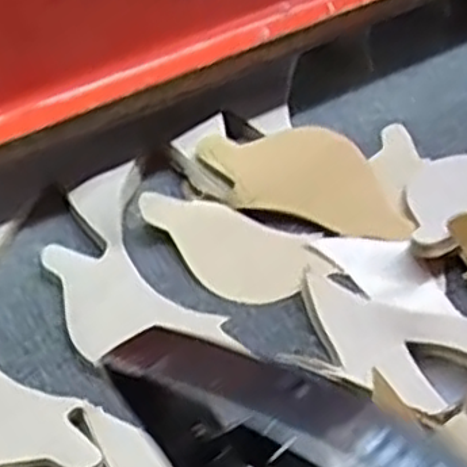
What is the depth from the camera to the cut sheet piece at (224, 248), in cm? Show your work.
Opposite edges: (139, 195), (333, 271)
True size across the view ≈ 14.6 cm
Size in the image = √((333 − 139)² + (271 − 195)²) = 208 px
Focal length ≈ 850 px
Distance = focal length × true size ÷ size in the image = 850 × 14.6 ÷ 208 = 59.7 cm
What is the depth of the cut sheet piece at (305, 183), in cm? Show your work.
Opposite edges: (195, 155), (402, 212)
True size across the view ≈ 15.7 cm
Size in the image = √((402 − 195)² + (212 − 155)²) = 215 px
Distance = focal length × true size ÷ size in the image = 850 × 15.7 ÷ 215 = 62.1 cm
